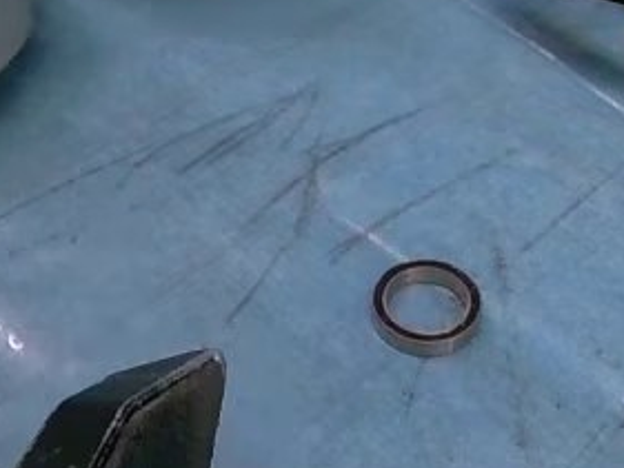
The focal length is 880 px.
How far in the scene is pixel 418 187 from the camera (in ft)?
0.60

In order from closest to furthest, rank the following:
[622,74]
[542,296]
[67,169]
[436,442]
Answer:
[436,442], [542,296], [67,169], [622,74]

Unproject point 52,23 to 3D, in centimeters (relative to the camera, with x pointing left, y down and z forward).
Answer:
(6.0, -4.9, 22.0)

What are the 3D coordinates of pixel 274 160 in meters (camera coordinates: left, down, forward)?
(0.007, -0.015, 0.189)

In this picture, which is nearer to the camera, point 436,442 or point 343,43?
point 436,442

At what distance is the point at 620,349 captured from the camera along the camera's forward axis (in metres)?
0.16

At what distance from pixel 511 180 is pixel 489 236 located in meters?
0.02

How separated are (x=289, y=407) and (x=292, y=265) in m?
0.03

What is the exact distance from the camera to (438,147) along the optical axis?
7.55 inches

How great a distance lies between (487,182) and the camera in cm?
18.5

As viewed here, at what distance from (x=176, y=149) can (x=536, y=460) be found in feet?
0.32

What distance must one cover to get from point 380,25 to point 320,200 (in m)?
0.06

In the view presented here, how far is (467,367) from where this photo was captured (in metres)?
0.15

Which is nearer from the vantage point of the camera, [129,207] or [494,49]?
[129,207]

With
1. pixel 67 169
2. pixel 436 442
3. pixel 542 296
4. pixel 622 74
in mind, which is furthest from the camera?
pixel 622 74

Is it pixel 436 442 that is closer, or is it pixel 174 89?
pixel 436 442

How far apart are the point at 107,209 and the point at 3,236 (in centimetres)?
2.0

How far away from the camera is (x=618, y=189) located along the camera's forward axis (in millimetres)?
183

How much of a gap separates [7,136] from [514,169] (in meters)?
0.11

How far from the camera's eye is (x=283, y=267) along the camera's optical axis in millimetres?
170

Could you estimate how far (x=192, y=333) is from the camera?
160 mm

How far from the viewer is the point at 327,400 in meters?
0.15

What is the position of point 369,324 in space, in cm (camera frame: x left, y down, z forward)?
(-1.1, 1.7, 16.1)
